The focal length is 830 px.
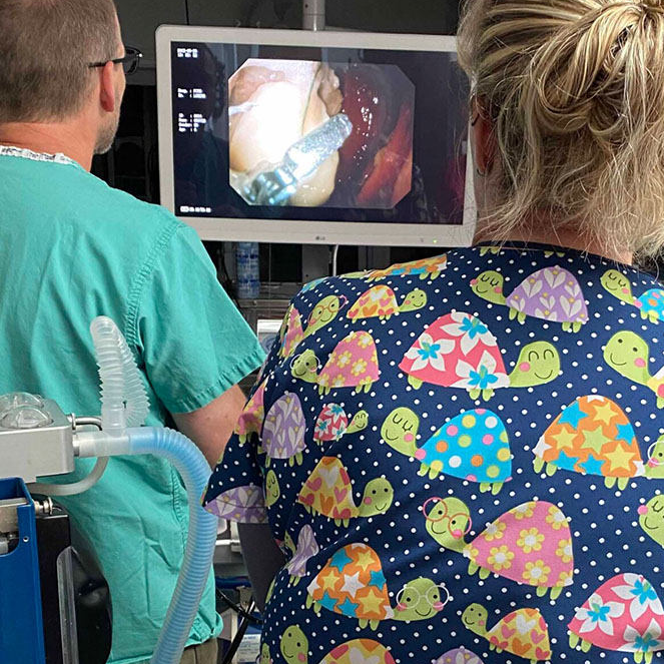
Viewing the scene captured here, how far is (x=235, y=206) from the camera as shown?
1696mm

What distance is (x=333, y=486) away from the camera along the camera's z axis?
2.09 feet

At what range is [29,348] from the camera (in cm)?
98

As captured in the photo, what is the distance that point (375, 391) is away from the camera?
2.01 feet

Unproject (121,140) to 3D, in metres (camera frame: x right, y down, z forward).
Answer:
(-1.21, -1.10, 4.73)

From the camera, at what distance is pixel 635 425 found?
0.58 meters

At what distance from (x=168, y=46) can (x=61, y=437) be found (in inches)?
46.0

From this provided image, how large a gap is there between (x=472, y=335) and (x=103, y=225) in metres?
0.54

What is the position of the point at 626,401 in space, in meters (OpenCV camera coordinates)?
(0.21, 0.05, 0.58)

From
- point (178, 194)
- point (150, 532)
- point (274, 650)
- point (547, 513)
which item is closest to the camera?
point (547, 513)

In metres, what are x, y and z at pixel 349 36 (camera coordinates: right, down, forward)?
(0.03, -0.59, 1.62)

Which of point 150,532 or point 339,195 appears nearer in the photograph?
point 150,532

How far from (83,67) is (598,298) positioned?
29.9 inches

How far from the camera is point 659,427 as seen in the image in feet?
1.91

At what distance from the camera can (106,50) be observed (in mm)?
1086

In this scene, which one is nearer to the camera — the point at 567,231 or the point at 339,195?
the point at 567,231

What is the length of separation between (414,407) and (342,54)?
3.93 ft

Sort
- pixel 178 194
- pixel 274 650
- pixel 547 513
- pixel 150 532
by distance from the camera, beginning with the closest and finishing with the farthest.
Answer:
pixel 547 513
pixel 274 650
pixel 150 532
pixel 178 194

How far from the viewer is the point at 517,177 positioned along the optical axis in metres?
0.61

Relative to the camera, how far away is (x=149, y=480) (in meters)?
1.04

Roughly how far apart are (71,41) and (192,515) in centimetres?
62

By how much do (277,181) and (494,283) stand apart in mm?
1129
